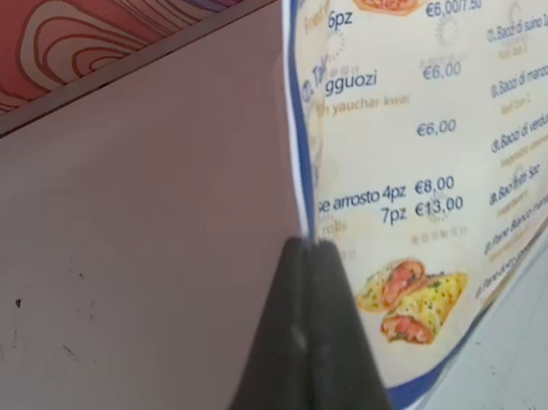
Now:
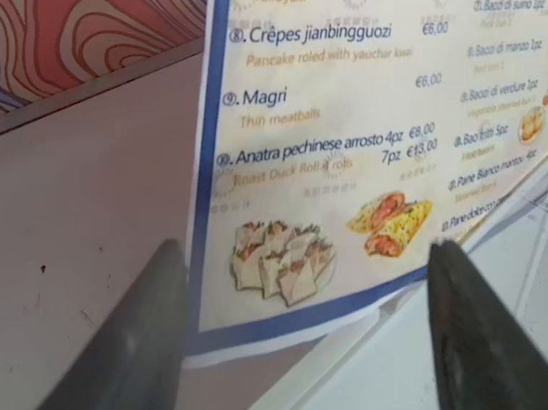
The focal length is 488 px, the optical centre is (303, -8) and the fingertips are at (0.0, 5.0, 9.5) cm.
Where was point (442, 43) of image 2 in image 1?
[456, 87]
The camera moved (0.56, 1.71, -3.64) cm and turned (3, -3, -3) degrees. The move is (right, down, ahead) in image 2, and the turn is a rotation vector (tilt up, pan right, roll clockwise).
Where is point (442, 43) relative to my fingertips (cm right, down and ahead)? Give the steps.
Same point in image 1: (456, 87)
Lens distortion: small
With the camera's turn undone = (456, 87) rotated by (-3, 3, 3) degrees = (481, 125)
Disparity in y = 125 − 43 = 82 px
Pixels from centre = 125 − (-8) = 133 px
Depth = (focal length × move down − pixels from centre × move ahead) / disparity = (488 × 1.71 − 133 × (-3.64)) / 82 = (834.48 − (-484.12)) / 82 = 1318.6 / 82 = 16.1 cm
Right of the camera = (x − centre x) × depth / focal length = (442 − 303) × 16.1 / 488 = 4.6 cm
Down from the camera = (y − centre y) × depth / focal length = (43 − (-8)) × 16.1 / 488 = 1.7 cm
Offset = (right, down, depth) − fingertips = (4.6, 1.7, 16.1) − (0.0, 5.0, 9.5) = (4.6, -3.3, 6.6) cm
Between the fingers? no
